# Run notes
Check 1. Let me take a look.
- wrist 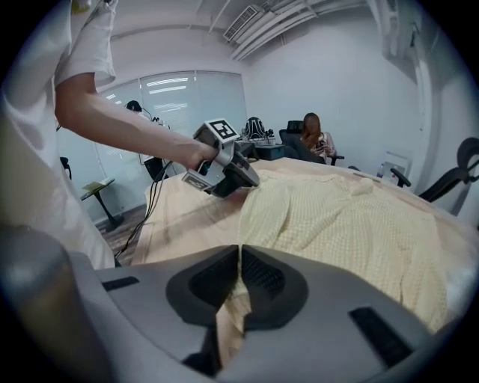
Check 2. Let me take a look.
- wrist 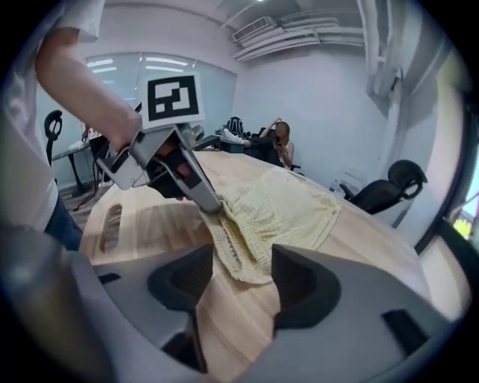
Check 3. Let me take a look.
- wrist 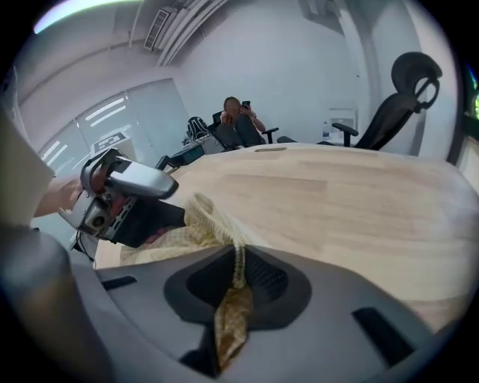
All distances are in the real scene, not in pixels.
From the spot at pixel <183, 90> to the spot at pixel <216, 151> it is 170.8 cm.
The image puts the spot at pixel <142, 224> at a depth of 11.5 cm.
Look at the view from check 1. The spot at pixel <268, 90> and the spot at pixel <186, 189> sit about 255.0 cm from each other.
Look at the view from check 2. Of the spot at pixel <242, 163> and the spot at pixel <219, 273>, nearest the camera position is the spot at pixel <219, 273>.
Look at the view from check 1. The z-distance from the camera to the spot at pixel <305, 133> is 120.7 cm.
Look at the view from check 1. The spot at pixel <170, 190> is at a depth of 39.5 cm.
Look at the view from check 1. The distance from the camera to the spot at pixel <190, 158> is 20.3 cm.
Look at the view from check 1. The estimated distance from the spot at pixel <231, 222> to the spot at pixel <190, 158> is 14.7 cm.
